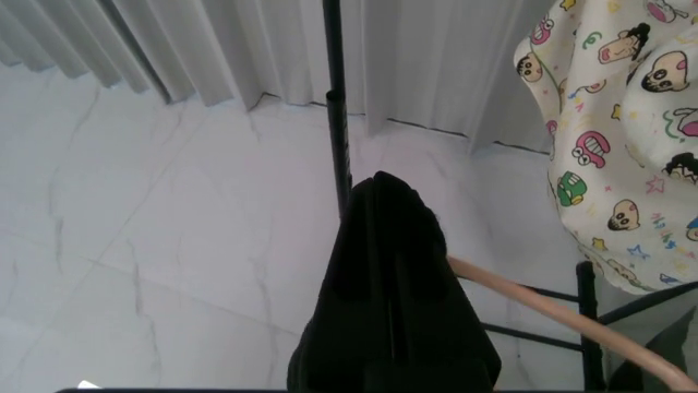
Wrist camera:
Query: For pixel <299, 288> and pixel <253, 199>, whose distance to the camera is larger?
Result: pixel <253, 199>
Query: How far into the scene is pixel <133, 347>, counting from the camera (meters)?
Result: roughly 1.06 metres
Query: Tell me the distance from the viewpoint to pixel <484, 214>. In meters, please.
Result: roughly 1.26 metres
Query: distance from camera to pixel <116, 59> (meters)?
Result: roughly 1.45 metres
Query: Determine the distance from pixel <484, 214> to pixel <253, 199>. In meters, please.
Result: roughly 0.84 metres
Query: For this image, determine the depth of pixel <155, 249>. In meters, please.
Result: roughly 1.22 metres
